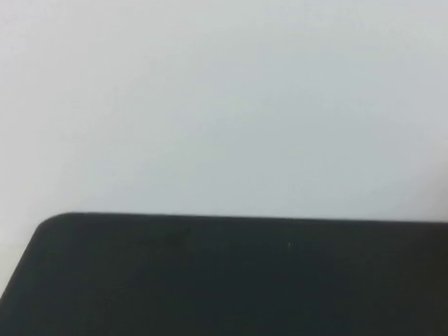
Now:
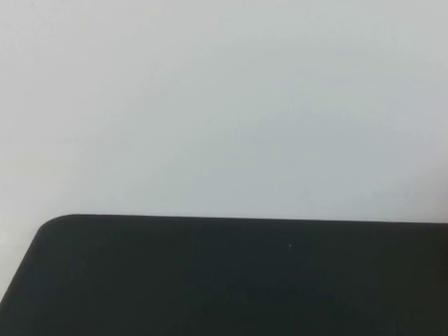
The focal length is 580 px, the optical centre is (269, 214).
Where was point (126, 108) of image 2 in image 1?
[123, 106]
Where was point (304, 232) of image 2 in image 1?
[303, 231]
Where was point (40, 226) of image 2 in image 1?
[39, 225]
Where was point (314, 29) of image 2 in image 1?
[312, 26]
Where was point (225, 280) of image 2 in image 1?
[223, 280]
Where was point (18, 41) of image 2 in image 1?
[14, 39]
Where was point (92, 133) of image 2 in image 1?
[89, 131]
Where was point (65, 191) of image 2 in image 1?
[62, 189]
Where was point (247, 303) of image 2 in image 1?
[244, 303]
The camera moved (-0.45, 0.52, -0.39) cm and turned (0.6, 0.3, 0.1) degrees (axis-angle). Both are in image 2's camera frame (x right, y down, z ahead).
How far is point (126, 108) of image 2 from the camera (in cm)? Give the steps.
Match in image 1: (123, 106)
Lens distortion: small
Without the rotation = (123, 106) rotated by (-0.6, -0.3, -0.1) degrees = (120, 112)
Shift in x = 120 - 126 = -6 px, too small to triangulate
Depth ≈ 55.0 cm
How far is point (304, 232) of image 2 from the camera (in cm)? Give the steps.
Match in image 1: (303, 231)
Lens distortion: small
Without the rotation = (303, 231) rotated by (-0.6, -0.3, -0.1) degrees = (300, 237)
Shift in y = 237 - 232 = 5 px, too small to triangulate
Depth ≈ 61.2 cm
